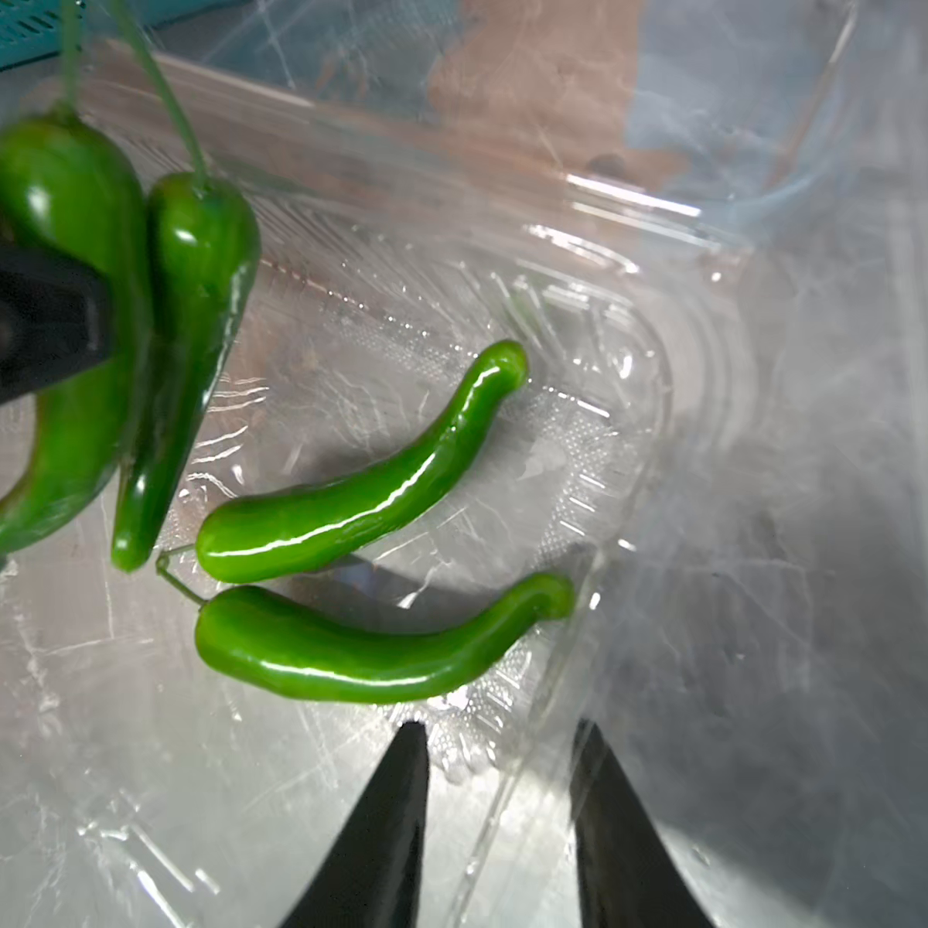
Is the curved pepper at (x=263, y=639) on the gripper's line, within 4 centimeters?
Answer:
No
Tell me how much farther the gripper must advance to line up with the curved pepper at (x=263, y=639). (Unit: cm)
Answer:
About 4.3 centimeters.
